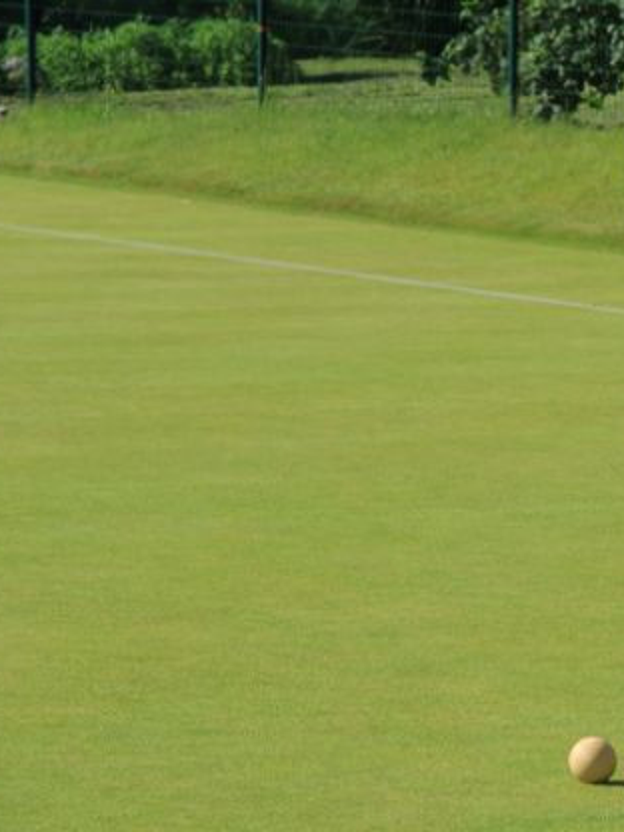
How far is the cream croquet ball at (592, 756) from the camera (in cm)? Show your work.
Edge pixels: (567, 760), (617, 760)
True span ≈ 11.6 cm
Span in the image = 617 - 567 = 50 px
Focal length ≈ 3180 px
Distance = focal length · true span / span in the image = 3180 · 11.6 / 50 = 737.8 cm
